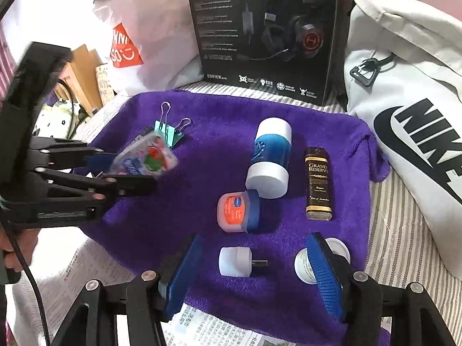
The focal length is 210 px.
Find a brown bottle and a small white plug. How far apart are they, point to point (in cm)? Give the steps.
Brown bottle: pixel (318, 186), depth ≈ 18.1 cm
Small white plug: pixel (237, 261), depth ≈ 13.5 cm
Difference in the image plane ≈ 8.7 cm
Depth difference = 18.1 - 13.5 = 4.6 cm
Distance = sqrt(difference in the image plane^2 + depth difference^2) = sqrt(8.7^2 + 4.6^2) = 9.8 cm
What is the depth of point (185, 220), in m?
0.179
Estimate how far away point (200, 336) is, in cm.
12.4
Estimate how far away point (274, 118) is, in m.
0.198
